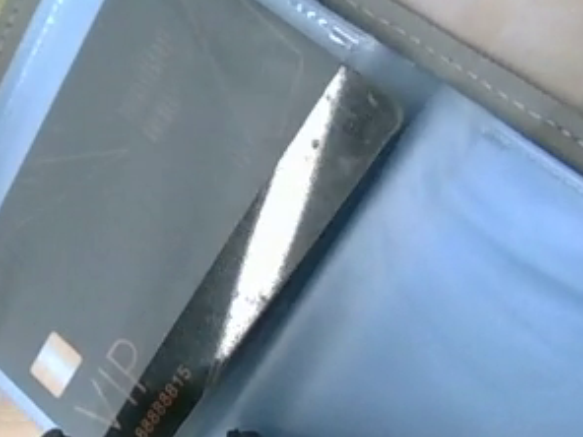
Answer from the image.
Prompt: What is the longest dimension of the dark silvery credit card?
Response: 8.3 cm

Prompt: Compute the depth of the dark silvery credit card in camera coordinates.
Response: 14.0 cm

